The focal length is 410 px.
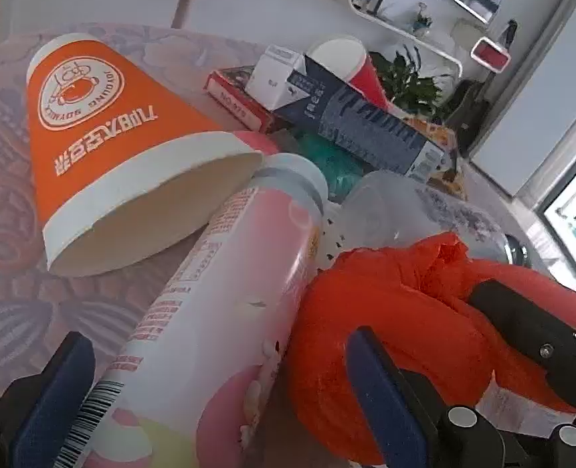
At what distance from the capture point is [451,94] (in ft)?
8.03

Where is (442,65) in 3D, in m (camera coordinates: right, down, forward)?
(0.961, -0.989, 2.216)

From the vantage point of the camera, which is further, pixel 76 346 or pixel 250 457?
pixel 250 457

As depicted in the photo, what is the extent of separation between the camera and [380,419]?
0.305 ft

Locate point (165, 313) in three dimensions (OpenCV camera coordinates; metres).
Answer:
(-0.037, 0.024, 0.121)

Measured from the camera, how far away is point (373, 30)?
1.90 metres

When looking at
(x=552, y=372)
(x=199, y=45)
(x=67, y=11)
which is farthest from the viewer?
(x=67, y=11)

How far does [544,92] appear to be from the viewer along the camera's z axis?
222.4 centimetres

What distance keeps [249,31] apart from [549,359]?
6.067 feet

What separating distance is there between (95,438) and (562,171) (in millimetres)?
3414

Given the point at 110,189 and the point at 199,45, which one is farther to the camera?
the point at 199,45

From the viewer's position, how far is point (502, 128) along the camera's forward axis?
2486mm

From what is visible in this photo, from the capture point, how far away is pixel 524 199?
2.87 metres

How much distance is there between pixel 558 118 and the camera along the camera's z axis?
7.442 feet

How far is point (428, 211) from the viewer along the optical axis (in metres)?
0.20

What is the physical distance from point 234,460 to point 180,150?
11.5 cm

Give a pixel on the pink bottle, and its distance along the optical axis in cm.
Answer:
(215, 362), 11.2 cm

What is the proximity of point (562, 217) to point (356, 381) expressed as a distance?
407.2 cm
